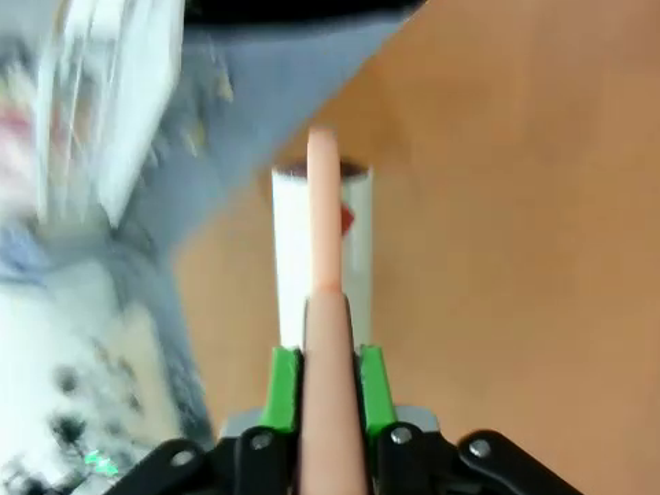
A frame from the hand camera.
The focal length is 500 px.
The spot at pixel (x=2, y=425) — depth, in centimeters? -> 397.7cm
How far away from the viewer does the spot at pixel (x=508, y=62) sit, in centimeters? -> 38.4cm
camera to the spot at pixel (x=598, y=98) distance pls
(in centimeters) -> 32.6cm
Tell me the distance between the camera and the spot at pixel (x=622, y=294). (in centimeters) -> 33.1cm
Which is further into the scene, the spot at pixel (x=571, y=95) or the spot at pixel (x=174, y=332)? -> the spot at pixel (x=174, y=332)
In this picture, how far from the camera is the spot at pixel (x=634, y=368), in centimeters? -> 32.6cm
